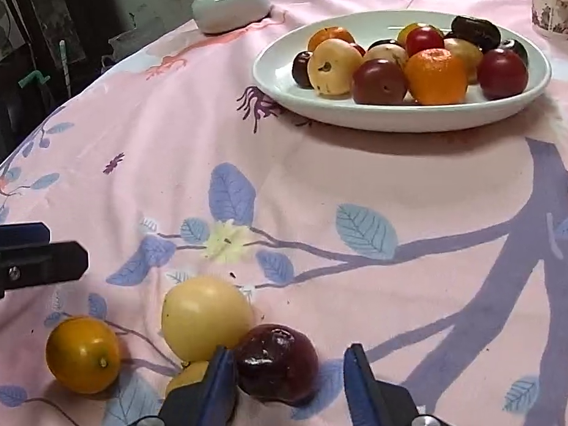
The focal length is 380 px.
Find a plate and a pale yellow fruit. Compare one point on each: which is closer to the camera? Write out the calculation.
Plate: at (373, 25), depth: about 34.7 cm
Pale yellow fruit: at (207, 315), depth: about 14.4 cm
Depths: 14.4 < 34.7
Closer: pale yellow fruit
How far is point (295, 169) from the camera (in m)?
0.23
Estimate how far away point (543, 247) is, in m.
0.16
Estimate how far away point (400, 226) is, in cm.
18.8
